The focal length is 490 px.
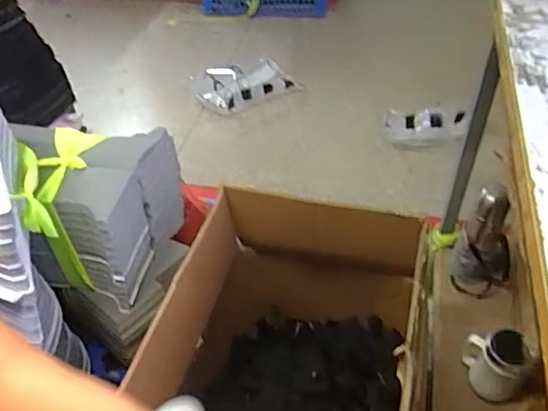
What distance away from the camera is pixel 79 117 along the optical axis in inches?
47.17

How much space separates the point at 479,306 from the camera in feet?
3.292

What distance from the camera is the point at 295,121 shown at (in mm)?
1793

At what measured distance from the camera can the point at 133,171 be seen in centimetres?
82.5

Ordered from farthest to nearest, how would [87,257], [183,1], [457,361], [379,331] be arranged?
1. [183,1]
2. [379,331]
3. [457,361]
4. [87,257]

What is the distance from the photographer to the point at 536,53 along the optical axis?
62.9 cm

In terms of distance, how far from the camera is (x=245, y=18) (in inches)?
90.61

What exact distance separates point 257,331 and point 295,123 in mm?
879

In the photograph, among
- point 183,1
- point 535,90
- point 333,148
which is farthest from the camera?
point 183,1

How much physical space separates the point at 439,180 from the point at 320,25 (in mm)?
964

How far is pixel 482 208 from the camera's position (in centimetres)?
92.5

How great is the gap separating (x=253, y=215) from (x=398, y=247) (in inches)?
9.70

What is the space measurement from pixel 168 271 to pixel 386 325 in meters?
0.452

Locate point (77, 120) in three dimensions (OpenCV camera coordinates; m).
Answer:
(-0.475, -0.206, 1.199)

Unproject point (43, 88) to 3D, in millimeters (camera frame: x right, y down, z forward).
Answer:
(-495, -252, 1063)

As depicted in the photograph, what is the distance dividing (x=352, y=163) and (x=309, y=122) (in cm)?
23.5

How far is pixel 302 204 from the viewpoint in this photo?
0.798 m

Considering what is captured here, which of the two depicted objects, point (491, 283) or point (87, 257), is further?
point (491, 283)

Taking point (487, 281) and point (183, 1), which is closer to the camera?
point (487, 281)

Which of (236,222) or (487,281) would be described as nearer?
(236,222)

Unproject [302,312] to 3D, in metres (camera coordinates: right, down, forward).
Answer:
(0.064, 0.236, 1.090)

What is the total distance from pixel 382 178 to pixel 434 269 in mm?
550

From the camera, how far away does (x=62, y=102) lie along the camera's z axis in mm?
1136
